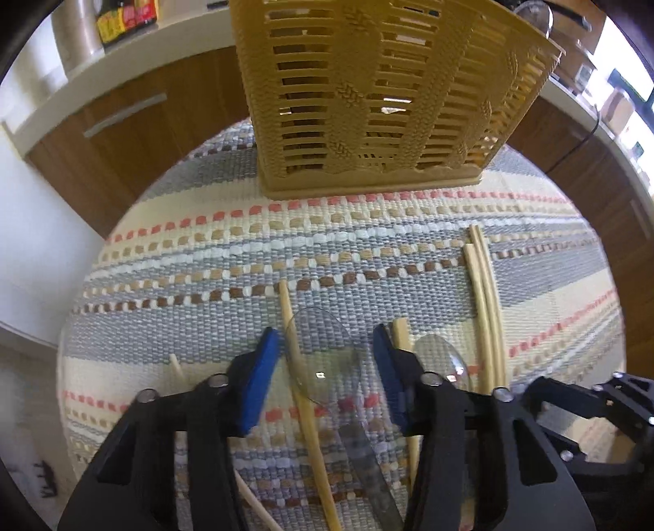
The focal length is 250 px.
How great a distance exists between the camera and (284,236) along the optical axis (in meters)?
0.150

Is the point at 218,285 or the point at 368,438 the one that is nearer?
the point at 368,438

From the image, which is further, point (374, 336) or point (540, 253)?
point (540, 253)

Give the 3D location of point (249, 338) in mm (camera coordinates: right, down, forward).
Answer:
(-41, 36, 126)

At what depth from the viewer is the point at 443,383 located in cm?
7.5

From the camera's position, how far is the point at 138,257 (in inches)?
5.49

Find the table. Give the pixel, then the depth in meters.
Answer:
(184, 286), 0.135 meters

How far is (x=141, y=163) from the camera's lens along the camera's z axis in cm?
28.0

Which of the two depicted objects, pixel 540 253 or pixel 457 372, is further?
pixel 540 253

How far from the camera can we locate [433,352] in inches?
5.01

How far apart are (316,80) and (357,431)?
6.64 inches

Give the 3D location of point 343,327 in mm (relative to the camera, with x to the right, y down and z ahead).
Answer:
(9, 30, 131)

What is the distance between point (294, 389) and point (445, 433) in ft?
0.271

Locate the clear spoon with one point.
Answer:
[321, 360]

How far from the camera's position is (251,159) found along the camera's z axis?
0.174m

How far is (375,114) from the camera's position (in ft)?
0.350

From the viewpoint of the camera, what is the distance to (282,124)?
108mm

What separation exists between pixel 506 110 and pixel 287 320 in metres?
0.185

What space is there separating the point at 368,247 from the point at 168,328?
131 mm
